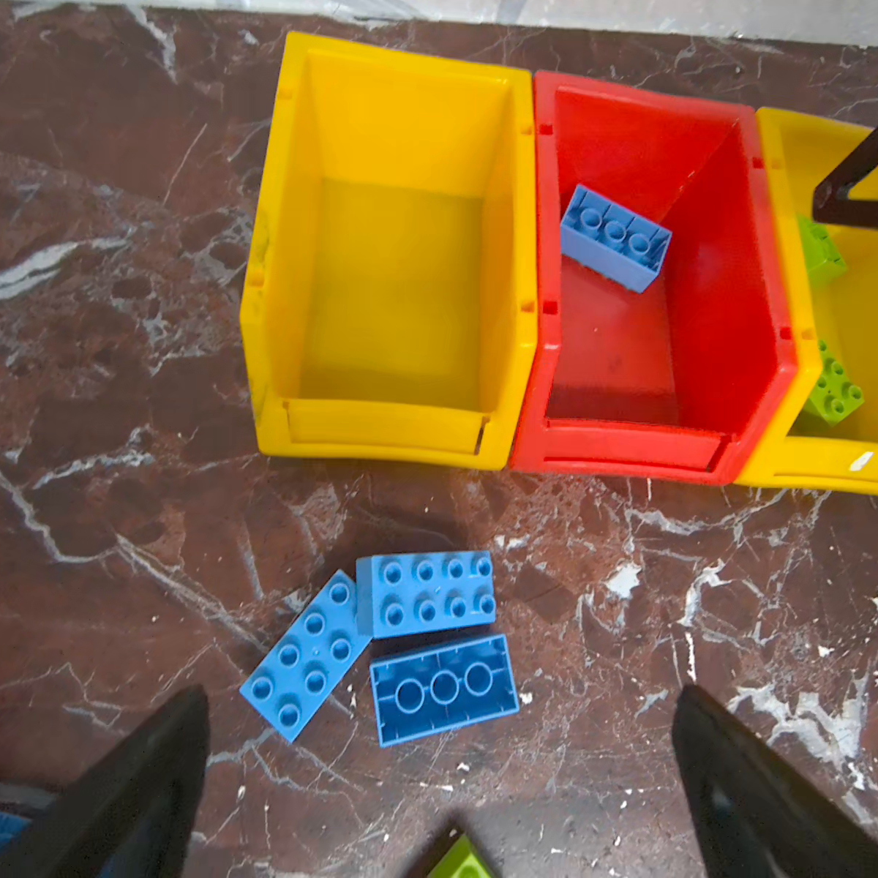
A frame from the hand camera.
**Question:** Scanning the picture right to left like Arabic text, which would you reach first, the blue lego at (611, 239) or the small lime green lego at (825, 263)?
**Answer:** the small lime green lego

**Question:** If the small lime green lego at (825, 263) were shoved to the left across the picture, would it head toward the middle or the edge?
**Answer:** the middle

